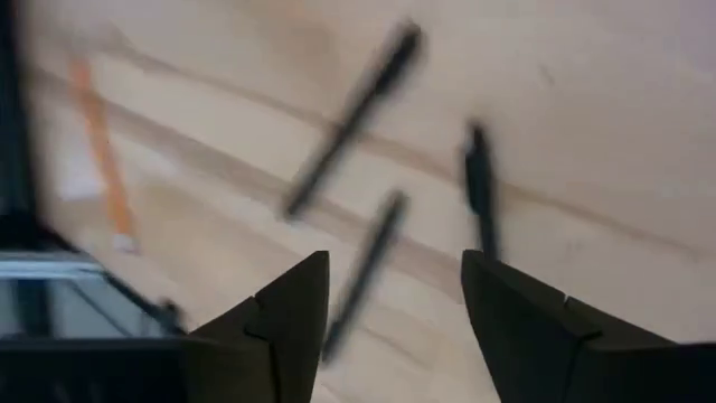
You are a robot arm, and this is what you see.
The gripper-frame move from the fingertips to the orange pencil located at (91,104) is 25.2 cm to the left, 2.6 cm up and 23.6 cm forward.
